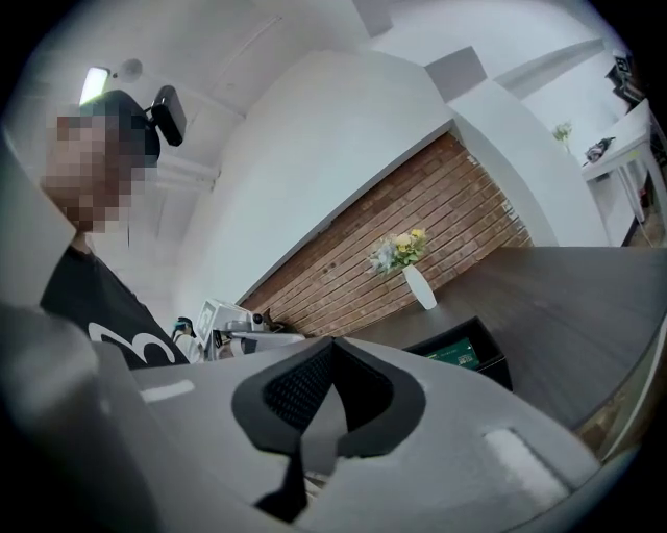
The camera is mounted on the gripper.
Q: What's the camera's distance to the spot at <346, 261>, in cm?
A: 96.6
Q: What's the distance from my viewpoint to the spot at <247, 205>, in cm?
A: 114.8
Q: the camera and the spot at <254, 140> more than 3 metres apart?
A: no
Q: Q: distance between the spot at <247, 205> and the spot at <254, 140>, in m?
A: 0.624
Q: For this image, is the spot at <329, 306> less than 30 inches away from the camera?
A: no
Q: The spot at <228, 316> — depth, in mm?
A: 192
